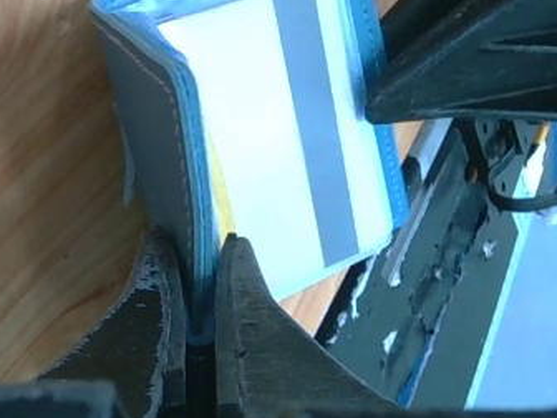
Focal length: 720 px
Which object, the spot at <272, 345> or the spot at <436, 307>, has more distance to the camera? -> spot at <436, 307>
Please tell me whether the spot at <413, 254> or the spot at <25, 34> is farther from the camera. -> spot at <413, 254>
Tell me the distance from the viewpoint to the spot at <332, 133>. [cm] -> 19.9
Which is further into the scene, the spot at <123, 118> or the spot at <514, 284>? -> spot at <514, 284>
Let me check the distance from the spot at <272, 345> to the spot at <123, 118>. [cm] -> 10.3
